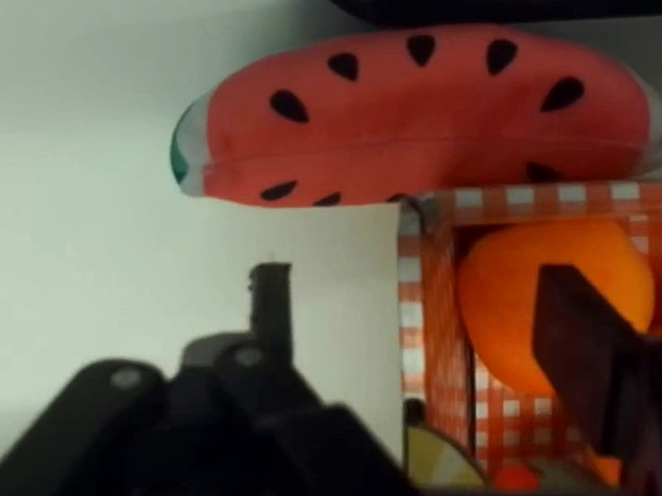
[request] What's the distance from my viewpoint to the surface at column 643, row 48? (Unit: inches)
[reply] 10.3 inches
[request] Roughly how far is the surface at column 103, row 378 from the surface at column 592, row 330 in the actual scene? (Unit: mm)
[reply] 83 millimetres
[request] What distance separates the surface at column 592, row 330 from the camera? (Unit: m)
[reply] 0.144 metres
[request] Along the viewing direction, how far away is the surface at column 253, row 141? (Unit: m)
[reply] 0.213 metres
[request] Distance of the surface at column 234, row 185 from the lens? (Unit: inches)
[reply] 8.5 inches
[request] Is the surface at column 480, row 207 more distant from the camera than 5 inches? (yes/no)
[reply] Yes
